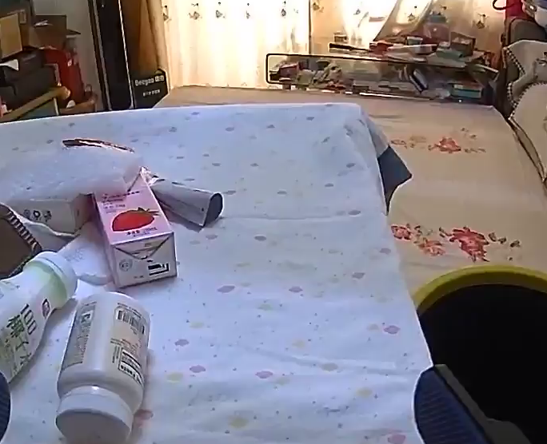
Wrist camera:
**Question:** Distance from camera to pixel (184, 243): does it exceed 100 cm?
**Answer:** No

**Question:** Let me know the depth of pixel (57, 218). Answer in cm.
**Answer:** 39.3 cm

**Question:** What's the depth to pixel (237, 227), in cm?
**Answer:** 42.5 cm

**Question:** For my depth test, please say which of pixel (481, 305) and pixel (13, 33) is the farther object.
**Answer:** Pixel (13, 33)

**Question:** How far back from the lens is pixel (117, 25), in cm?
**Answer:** 244.1 cm

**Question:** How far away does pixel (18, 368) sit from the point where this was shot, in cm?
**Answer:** 27.0 cm

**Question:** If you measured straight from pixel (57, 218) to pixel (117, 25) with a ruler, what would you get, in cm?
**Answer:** 240.4 cm

